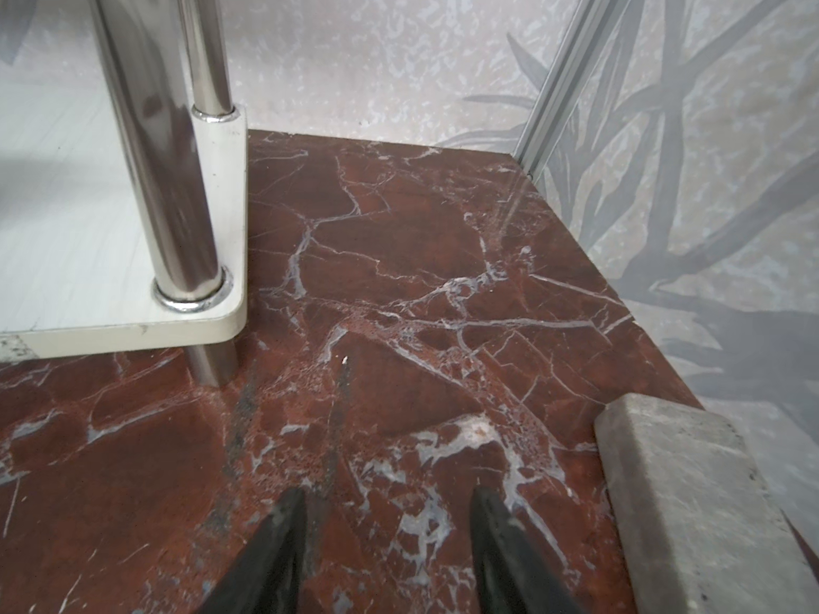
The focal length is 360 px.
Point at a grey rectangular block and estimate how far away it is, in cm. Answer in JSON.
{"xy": [712, 553], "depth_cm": 15.4}
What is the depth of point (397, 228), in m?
0.318
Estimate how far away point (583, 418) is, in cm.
22.7
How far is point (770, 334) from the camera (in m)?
0.263
